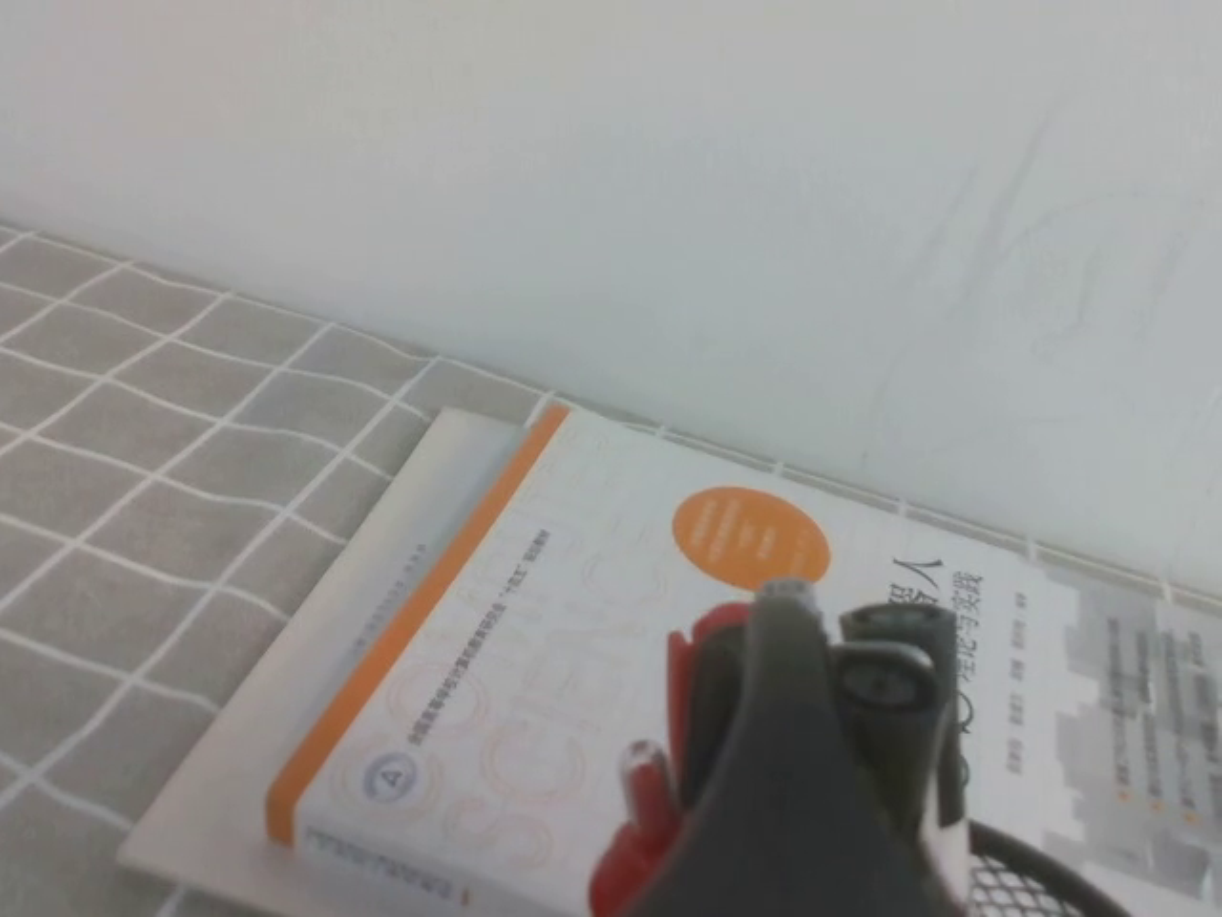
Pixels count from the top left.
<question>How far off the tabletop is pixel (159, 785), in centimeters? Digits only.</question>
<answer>0.0</answer>
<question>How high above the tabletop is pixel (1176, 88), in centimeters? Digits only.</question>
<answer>16.3</answer>
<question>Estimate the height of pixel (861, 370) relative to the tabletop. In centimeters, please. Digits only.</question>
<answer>4.2</answer>
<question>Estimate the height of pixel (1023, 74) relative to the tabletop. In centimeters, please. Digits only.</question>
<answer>15.7</answer>
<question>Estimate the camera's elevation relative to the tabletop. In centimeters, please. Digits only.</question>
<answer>24.2</answer>
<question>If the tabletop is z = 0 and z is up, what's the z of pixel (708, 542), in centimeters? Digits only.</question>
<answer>2.1</answer>
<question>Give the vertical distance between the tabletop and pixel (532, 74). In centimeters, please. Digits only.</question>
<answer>12.0</answer>
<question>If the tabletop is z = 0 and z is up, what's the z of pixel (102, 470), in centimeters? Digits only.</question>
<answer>0.0</answer>
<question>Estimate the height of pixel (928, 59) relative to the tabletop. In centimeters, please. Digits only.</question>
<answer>15.5</answer>
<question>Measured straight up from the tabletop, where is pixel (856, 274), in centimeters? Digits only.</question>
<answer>7.8</answer>
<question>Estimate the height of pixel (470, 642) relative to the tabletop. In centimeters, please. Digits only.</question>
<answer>2.0</answer>
